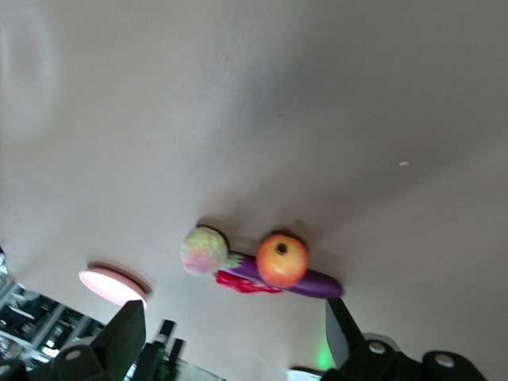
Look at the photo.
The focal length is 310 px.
[request] Told to pick the object farther right in the photo, which should the robot choose: the purple eggplant or the red chili pepper at (233, 282)?
A. the purple eggplant B. the red chili pepper
[reply] A
[request] If the red chili pepper at (233, 282) and the purple eggplant are sorted by x with reverse=False, which ends up last, the red chili pepper at (233, 282) or the purple eggplant?
A. the purple eggplant B. the red chili pepper
[reply] A
